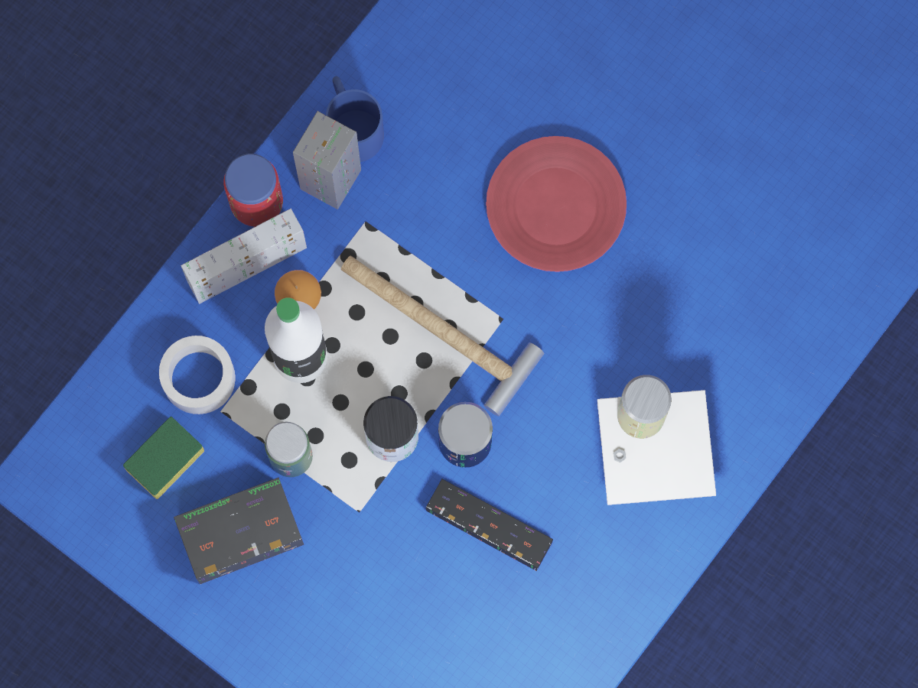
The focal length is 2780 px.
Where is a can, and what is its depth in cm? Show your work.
Location: (644, 406)
Edge pixels: (621, 398), (666, 415)
Size in the image = sqrt((666 - 621)^2 + (415 - 398)^2) = 48 px
True size ≈ 6.4 cm
Depth = focal length * true size / size in the image = 2780 * 6.4 / 48 = 370.7 cm
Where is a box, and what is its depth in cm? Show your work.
Location: (239, 530)
Edge pixels: (186, 550), (290, 511)
Size in the image = sqrt((290 - 186)^2 + (550 - 511)^2) = 111 px
True size ≈ 15.2 cm
Depth = focal length * true size / size in the image = 2780 * 15.2 / 111 = 380.7 cm
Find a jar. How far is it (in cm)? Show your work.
Location: (288, 449)
Edge pixels: (268, 456), (309, 442)
Size in the image = sqrt((309 - 268)^2 + (456 - 442)^2) = 43 px
True size ≈ 5.9 cm
Depth = focal length * true size / size in the image = 2780 * 5.9 / 43 = 381.4 cm
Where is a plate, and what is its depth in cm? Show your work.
Location: (556, 203)
Edge pixels: (486, 203), (626, 203)
Size in the image = 626 - 486 = 140 px
True size ≈ 19.8 cm
Depth = focal length * true size / size in the image = 2780 * 19.8 / 140 = 393.2 cm
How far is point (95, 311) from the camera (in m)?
4.886
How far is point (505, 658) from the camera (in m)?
3.831
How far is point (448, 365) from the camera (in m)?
3.918
